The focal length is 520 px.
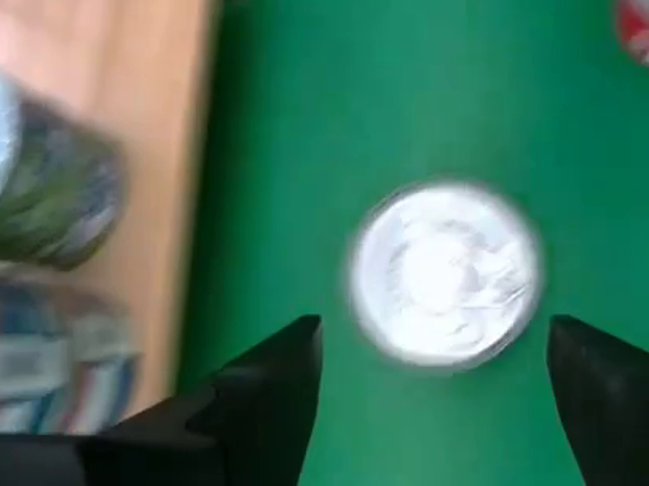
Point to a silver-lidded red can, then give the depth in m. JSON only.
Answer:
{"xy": [444, 274], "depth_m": 0.219}

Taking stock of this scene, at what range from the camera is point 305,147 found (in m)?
0.295

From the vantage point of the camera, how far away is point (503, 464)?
225mm

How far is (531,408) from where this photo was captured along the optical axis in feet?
0.739

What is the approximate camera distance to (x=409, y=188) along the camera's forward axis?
26.7 cm

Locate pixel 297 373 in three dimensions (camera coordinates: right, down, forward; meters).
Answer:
(-0.004, 0.023, 0.090)

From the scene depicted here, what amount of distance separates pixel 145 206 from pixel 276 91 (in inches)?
4.00

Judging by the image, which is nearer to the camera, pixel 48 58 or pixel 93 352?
pixel 93 352

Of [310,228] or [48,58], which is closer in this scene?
[310,228]

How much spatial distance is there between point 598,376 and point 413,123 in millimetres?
215

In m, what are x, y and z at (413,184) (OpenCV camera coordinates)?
(0.047, -0.031, 0.267)

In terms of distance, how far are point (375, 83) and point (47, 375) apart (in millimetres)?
209

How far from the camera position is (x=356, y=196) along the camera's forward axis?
27.8 centimetres

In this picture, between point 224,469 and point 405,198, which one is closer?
point 224,469

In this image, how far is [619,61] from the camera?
0.241 meters

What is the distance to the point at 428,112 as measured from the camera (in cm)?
27.2

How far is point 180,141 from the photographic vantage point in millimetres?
274

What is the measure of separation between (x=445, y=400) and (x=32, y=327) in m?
0.176
